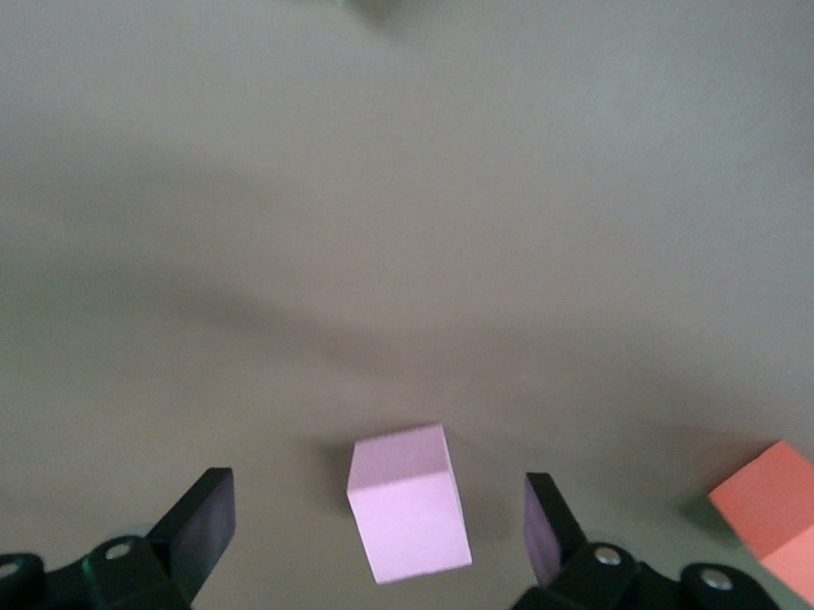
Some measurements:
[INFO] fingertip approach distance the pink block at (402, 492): 10.3 cm
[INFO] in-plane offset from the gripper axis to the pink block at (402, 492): right: 0.5 cm and down: 4.7 cm
